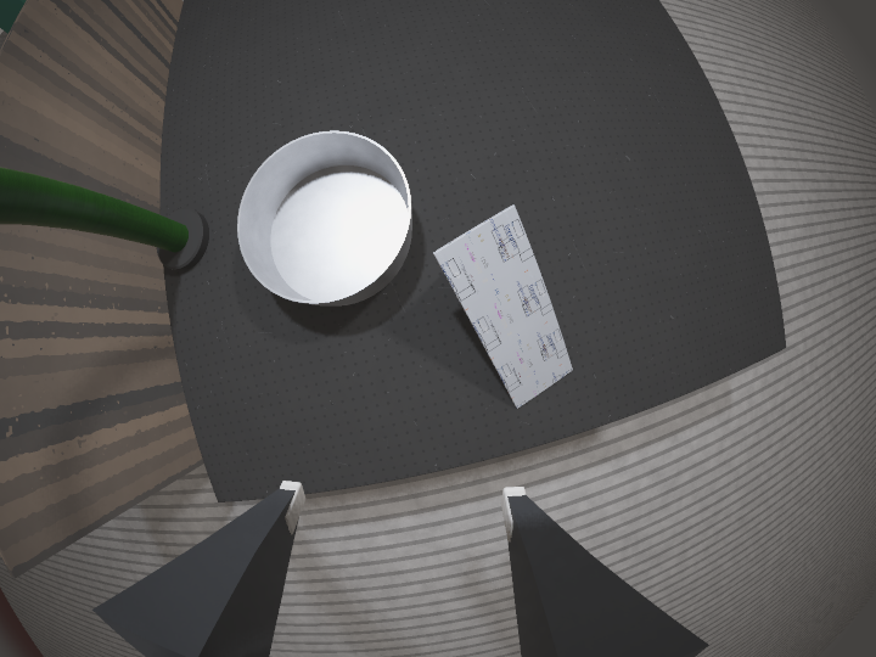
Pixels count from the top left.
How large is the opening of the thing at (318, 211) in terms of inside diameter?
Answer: Around 18.9 cm.
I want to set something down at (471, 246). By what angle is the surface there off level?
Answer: Around 33 deg.
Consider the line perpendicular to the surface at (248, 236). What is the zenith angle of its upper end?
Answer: Around 89 deg.
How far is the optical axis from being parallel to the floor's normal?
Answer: Around 2 deg.
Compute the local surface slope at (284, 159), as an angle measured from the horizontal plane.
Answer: Around 90 deg.
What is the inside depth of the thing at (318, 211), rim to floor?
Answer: Around 8.4 cm.
